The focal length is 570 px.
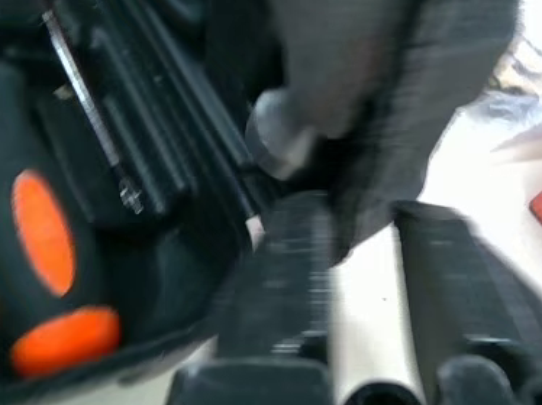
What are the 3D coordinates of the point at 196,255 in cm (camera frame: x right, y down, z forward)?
(-2.0, 1.4, 16.1)

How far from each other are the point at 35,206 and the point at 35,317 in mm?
25

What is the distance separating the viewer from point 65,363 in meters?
0.123

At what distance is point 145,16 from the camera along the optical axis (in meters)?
0.175

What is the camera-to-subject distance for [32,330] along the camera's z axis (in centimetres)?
12.3

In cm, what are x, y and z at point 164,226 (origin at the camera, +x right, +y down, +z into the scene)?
(-2.9, 0.6, 16.2)

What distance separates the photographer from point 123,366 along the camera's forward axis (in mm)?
126

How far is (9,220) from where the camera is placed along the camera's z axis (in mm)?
130

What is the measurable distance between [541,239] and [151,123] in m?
0.214

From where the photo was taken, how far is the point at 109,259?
0.148 metres

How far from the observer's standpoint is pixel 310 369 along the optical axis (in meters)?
0.064

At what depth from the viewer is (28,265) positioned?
128 mm

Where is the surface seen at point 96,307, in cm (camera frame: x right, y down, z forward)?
(-3.8, 2.3, 13.0)

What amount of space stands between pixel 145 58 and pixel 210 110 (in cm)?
2.8

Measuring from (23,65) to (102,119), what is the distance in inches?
0.97

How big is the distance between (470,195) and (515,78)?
11.1cm

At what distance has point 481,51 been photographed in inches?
4.07

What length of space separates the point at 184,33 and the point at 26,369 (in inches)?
3.95
